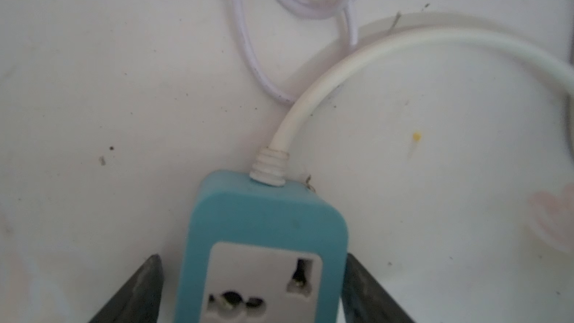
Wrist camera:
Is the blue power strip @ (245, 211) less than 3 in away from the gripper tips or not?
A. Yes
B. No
A. Yes
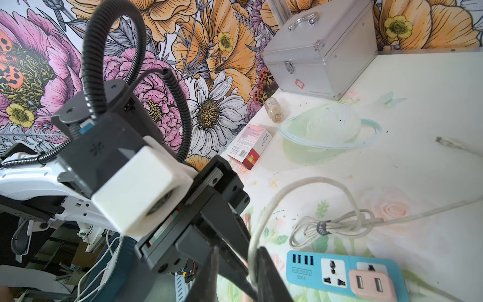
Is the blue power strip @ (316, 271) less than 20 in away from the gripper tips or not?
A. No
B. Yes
B. Yes
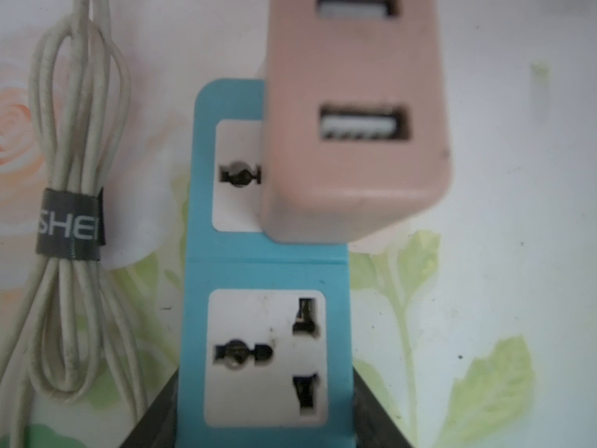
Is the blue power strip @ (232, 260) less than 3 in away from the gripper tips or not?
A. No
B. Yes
B. Yes
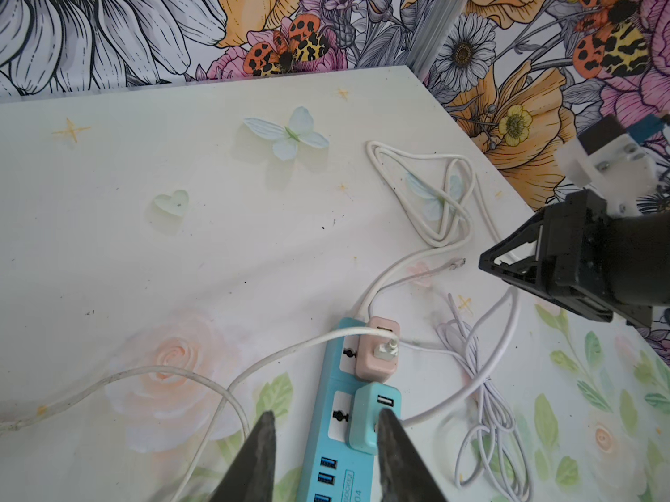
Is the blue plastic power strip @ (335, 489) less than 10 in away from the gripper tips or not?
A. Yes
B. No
A. Yes
